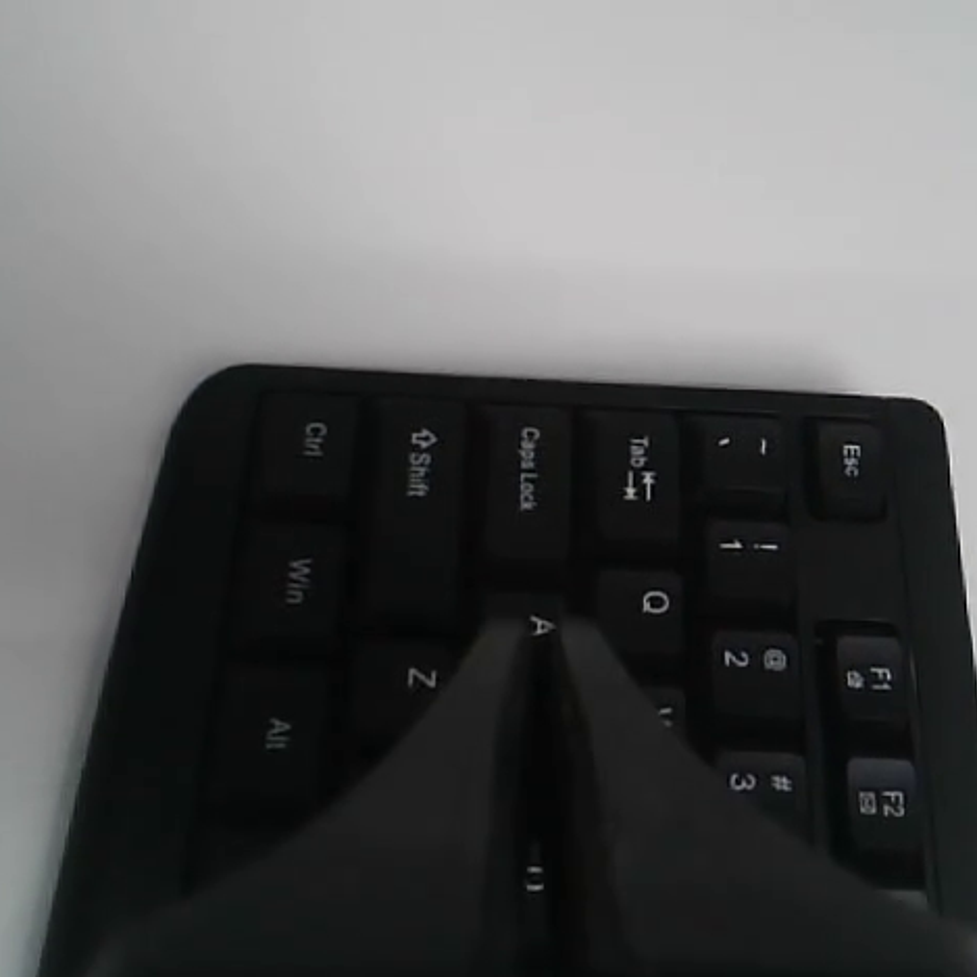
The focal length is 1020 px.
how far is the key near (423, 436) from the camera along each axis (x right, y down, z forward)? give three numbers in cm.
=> (-1.8, -0.4, 17.7)
